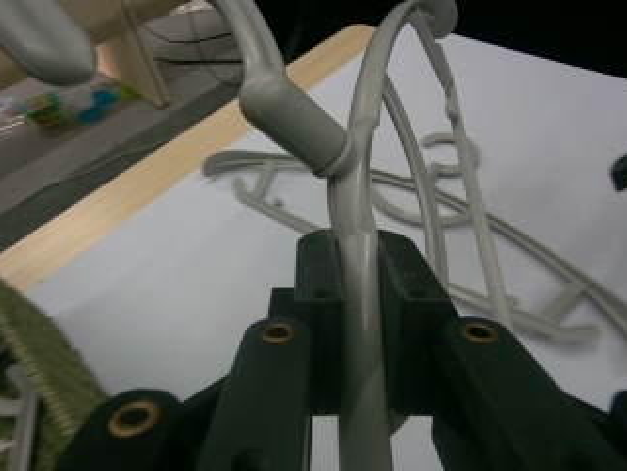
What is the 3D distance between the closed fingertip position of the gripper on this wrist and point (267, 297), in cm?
25.3

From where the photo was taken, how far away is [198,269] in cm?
38.4

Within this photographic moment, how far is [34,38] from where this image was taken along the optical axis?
0.304 ft

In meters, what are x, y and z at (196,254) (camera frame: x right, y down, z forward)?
(-0.108, 0.017, 0.395)

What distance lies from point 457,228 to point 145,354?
28.4cm

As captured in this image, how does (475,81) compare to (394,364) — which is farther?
(475,81)

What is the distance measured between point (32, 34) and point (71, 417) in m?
0.175

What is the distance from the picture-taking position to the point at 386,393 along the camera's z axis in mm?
83

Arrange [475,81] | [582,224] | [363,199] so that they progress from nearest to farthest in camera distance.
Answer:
[363,199]
[582,224]
[475,81]

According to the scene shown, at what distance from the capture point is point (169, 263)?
0.392 meters

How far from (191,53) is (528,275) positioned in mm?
1904

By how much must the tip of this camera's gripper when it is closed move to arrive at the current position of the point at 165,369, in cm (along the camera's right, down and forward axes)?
(-12.4, 9.5, 21.3)

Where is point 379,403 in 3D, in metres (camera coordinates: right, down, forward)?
(0.013, 0.032, 0.081)

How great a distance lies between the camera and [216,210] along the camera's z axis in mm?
427

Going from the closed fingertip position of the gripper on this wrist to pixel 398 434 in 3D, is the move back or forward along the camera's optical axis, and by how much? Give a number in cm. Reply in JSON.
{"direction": "forward", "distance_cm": 16.6}

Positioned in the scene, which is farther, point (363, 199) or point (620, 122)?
point (620, 122)

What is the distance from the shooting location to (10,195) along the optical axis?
1.477 m

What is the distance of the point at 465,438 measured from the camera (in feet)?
0.215

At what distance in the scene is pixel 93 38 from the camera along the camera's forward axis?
1416 millimetres

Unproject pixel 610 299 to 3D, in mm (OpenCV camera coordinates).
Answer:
(219, 47, 309)

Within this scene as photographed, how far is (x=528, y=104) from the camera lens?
47.4cm

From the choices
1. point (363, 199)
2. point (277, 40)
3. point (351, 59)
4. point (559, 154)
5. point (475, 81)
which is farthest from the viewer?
point (277, 40)

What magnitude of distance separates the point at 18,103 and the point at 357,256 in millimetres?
2234

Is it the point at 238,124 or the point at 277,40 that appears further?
the point at 277,40

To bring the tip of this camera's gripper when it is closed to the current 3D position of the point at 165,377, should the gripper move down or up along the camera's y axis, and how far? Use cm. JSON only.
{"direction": "down", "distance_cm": 10.0}

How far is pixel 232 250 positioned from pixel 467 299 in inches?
8.19

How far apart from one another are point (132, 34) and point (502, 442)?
171.0 centimetres
